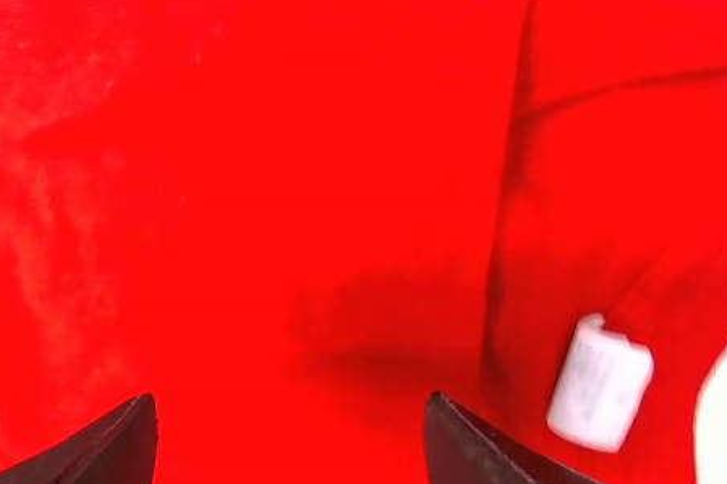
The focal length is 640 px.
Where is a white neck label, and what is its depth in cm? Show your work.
Location: (599, 382)
Edge pixels: (579, 443), (620, 334)
Size in the image = √((620 − 579)² + (443 − 334)²) = 116 px
Real size ≈ 2.7 cm
Depth = focal length × real size / size in the image = 640 × 2.7 / 116 = 14.9 cm
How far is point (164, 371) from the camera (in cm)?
19.6
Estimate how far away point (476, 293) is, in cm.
15.5
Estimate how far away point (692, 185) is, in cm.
13.2
